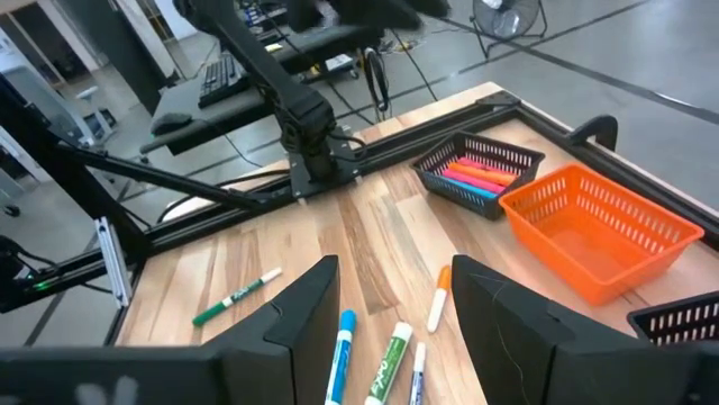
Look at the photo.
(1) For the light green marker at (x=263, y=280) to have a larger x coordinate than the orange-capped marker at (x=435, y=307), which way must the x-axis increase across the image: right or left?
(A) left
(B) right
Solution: (A) left
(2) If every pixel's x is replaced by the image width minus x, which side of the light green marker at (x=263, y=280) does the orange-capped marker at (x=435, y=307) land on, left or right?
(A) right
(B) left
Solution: (B) left
